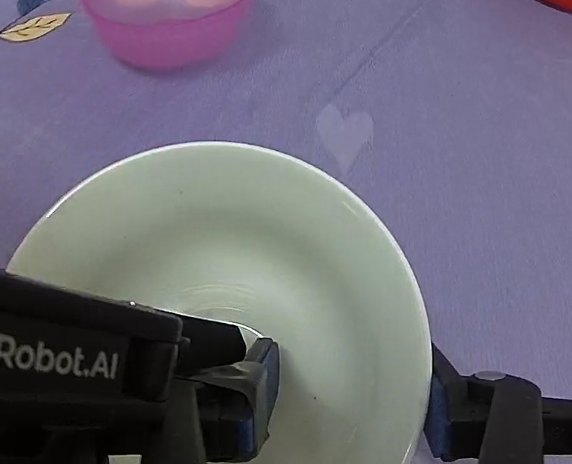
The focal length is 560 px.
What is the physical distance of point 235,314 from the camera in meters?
0.143

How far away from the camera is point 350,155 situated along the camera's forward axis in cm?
27.6

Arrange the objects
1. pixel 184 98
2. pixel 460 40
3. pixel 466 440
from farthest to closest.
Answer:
pixel 460 40
pixel 184 98
pixel 466 440

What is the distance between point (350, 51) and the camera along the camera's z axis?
32.7 cm

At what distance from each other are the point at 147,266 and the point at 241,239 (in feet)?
0.084

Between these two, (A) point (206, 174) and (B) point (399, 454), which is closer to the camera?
(B) point (399, 454)

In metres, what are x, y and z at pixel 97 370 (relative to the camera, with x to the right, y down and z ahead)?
(-0.025, 0.018, 0.071)

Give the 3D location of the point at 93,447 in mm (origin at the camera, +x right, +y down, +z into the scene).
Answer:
(-28, 31, 73)

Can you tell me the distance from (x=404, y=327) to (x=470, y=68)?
25.5cm

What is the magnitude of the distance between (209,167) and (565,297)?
0.586 feet

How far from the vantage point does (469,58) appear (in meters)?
0.329

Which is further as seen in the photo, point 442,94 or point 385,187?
point 442,94

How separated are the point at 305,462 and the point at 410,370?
36 millimetres

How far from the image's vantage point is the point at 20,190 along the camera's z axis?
258 mm

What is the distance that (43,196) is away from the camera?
0.257 meters

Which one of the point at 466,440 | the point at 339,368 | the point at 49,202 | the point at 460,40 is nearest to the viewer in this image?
the point at 466,440

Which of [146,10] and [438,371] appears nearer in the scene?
[438,371]

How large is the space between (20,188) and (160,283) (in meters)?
0.158

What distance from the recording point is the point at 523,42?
34.6 centimetres

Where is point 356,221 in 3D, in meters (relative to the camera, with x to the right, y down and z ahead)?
(0.015, -0.002, 0.123)

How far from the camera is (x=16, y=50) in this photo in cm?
32.5

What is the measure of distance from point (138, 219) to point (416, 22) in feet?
0.927

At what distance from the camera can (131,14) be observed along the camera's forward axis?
339 mm
